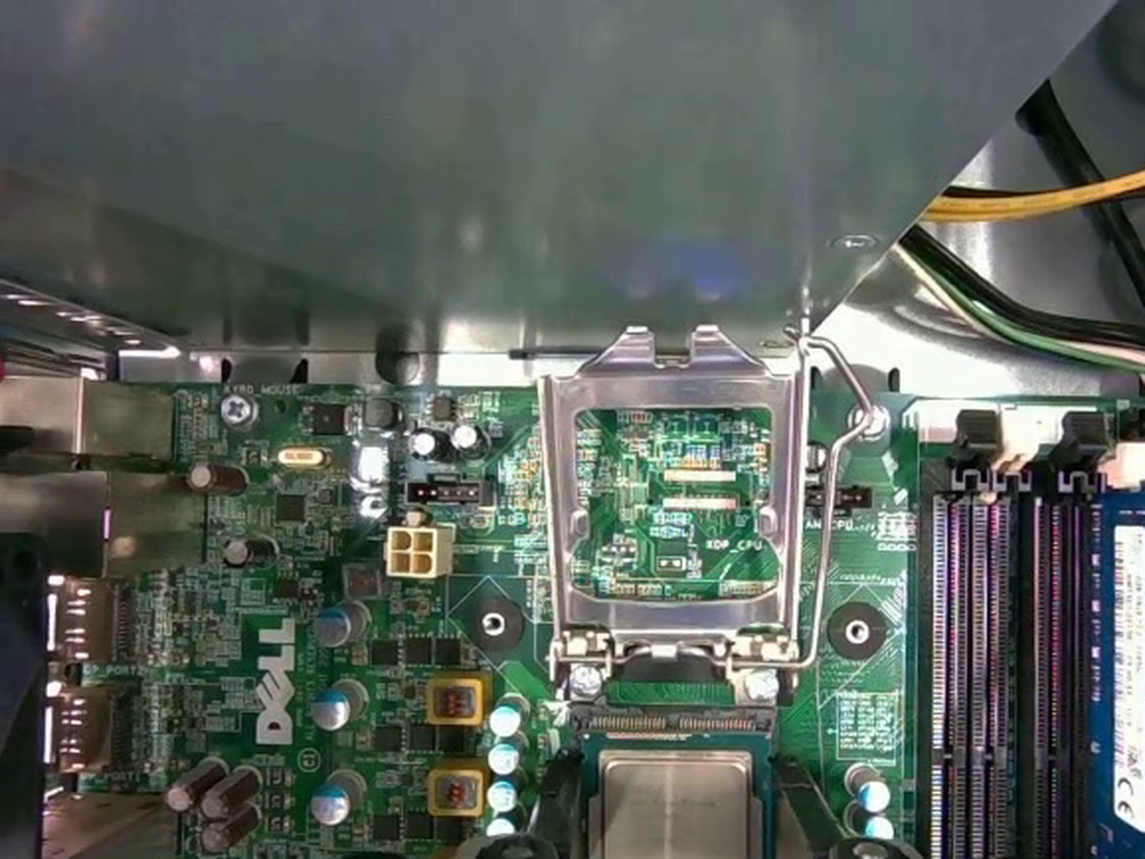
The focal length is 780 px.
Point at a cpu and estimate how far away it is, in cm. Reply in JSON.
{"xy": [677, 834], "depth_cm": 15.3}
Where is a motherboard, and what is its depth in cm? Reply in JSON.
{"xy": [299, 515], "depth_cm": 16.6}
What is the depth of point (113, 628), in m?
0.17
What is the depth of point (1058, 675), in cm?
15.5
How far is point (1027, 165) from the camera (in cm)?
17.4
